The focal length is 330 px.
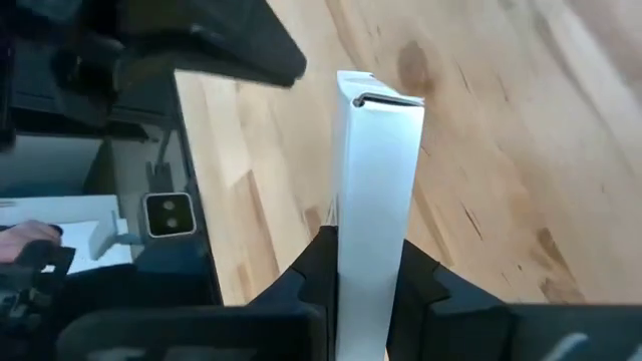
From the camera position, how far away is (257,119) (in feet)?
0.87

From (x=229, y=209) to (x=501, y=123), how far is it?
0.23 m

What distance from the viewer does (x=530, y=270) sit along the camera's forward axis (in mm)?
134

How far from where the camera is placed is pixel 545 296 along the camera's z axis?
0.427 feet

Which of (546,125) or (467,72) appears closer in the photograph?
(546,125)

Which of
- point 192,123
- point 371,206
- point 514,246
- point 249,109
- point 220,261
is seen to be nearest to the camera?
point 371,206

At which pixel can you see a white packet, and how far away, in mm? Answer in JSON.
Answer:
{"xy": [376, 201], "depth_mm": 66}

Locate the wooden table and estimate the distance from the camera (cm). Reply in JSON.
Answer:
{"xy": [502, 150], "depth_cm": 14.2}

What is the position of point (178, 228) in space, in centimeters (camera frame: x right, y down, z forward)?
(-14.0, 4.4, 30.4)

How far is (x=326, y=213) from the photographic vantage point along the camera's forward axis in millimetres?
212

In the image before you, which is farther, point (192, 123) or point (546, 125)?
point (192, 123)

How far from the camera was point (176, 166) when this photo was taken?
341mm

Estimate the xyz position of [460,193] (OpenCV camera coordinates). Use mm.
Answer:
(63, 6, 153)

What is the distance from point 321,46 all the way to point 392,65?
0.199 ft

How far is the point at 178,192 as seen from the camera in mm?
321

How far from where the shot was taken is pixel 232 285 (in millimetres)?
288

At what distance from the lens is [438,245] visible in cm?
16.1

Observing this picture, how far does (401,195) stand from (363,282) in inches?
0.88
